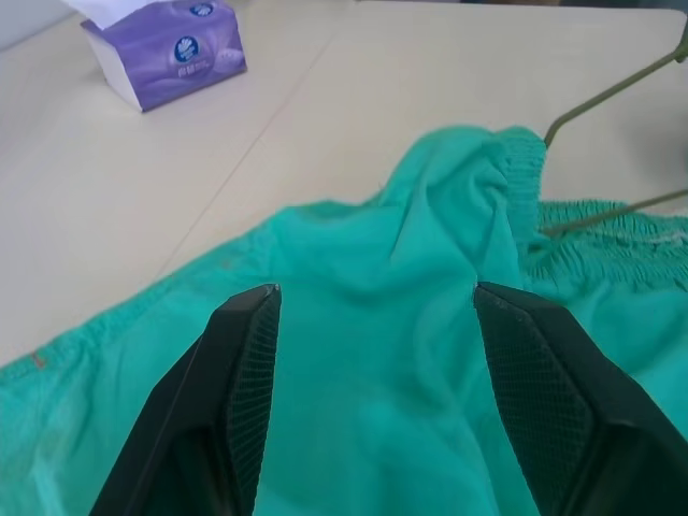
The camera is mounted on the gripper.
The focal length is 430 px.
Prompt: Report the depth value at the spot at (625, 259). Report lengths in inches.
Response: 8.9

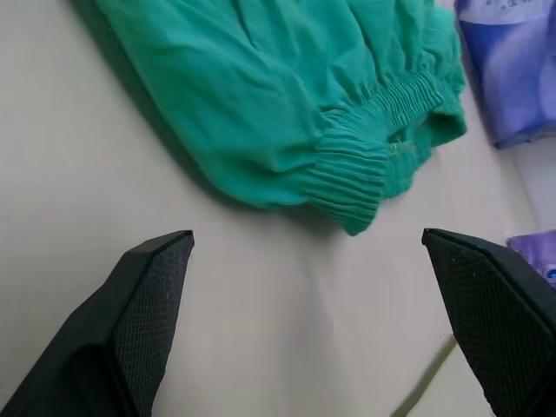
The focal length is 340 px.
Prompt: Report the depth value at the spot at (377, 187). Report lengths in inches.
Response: 5.5

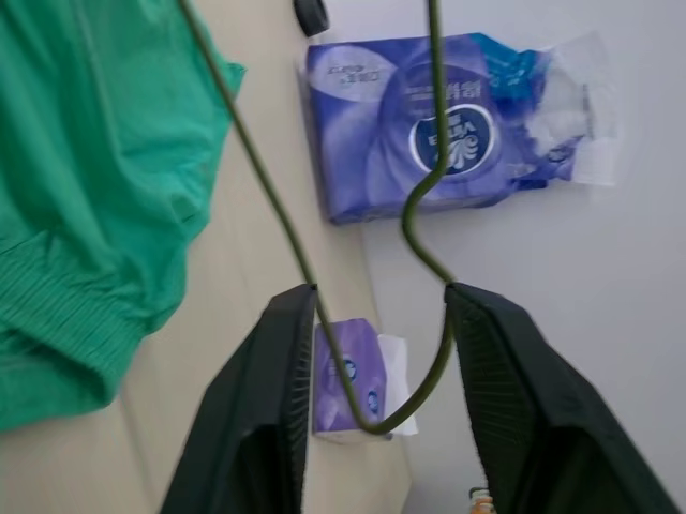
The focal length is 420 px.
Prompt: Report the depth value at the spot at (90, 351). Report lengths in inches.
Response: 6.8

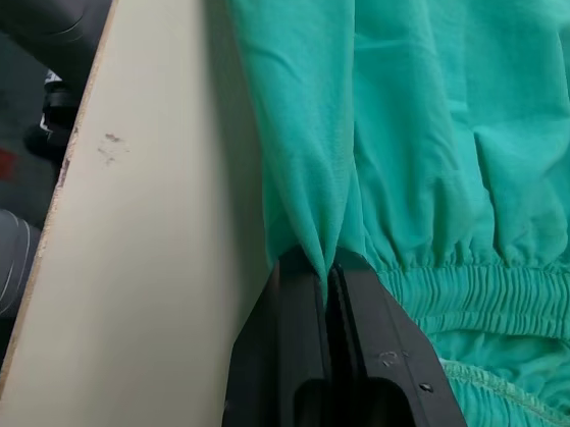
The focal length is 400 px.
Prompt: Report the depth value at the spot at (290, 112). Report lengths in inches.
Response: 3.6

